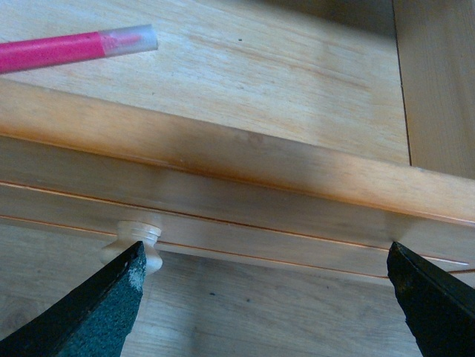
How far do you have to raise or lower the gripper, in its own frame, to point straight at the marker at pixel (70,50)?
50 millimetres up
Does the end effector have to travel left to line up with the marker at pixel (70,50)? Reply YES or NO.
YES
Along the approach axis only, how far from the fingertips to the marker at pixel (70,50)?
117 millimetres
